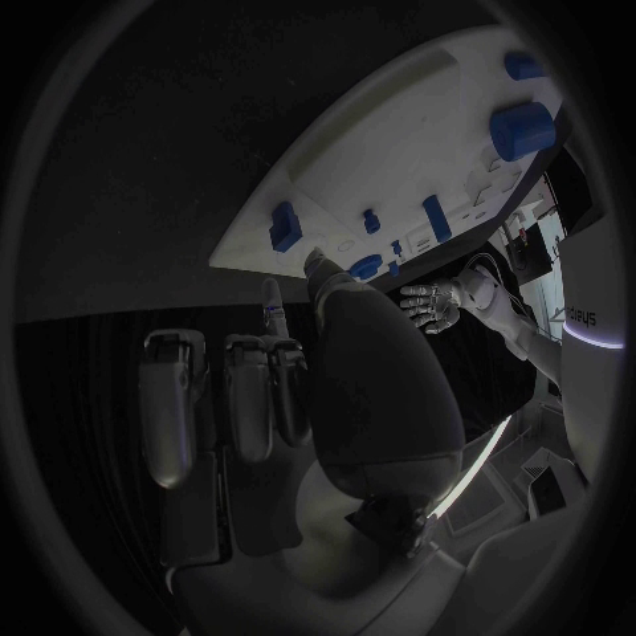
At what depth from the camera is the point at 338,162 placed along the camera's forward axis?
0.089m

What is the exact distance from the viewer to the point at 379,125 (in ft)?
0.227

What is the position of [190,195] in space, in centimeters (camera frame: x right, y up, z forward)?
(-8.3, 6.6, 9.1)

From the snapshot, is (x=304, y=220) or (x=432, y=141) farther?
(x=304, y=220)

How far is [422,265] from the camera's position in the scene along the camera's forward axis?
0.504 metres

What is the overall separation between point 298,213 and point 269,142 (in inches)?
2.35

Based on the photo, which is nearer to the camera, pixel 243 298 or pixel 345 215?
pixel 345 215

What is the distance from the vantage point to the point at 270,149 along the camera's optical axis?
0.290 ft

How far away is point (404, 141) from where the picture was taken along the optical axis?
0.080 metres

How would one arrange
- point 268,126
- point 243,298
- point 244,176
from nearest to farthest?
1. point 268,126
2. point 244,176
3. point 243,298

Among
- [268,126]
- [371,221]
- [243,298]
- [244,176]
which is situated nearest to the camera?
[268,126]

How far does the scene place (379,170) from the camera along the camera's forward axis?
100 millimetres

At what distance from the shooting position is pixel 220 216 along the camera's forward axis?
0.120 meters

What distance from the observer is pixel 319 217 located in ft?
0.513

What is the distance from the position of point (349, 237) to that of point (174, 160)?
7.36 inches

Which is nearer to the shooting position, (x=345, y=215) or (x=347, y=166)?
(x=347, y=166)

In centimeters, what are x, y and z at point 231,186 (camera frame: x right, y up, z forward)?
(-5.7, 7.2, 10.1)

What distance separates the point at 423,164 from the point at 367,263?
7.29 inches

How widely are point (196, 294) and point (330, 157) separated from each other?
211 mm

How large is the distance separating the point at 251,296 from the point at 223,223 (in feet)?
0.509

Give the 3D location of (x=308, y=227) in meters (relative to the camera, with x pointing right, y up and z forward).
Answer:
(-0.006, 0.070, 0.163)

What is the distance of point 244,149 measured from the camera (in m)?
0.082

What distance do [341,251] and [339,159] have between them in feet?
0.492
